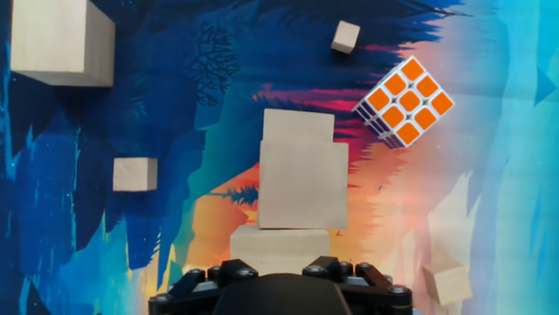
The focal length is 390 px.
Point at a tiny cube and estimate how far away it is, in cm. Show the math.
Pixel: (134, 171)
Edges: (134, 157), (134, 191)
Size in the image = 191 - 157 = 34 px
Actual size ≈ 2.9 cm
Depth = focal length × actual size / size in the image = 390 × 2.9 / 34 = 33.3 cm
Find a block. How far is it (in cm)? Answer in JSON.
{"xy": [63, 31], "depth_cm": 32.0}
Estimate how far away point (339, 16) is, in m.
0.39
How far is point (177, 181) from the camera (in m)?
0.38
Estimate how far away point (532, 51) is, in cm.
39.1
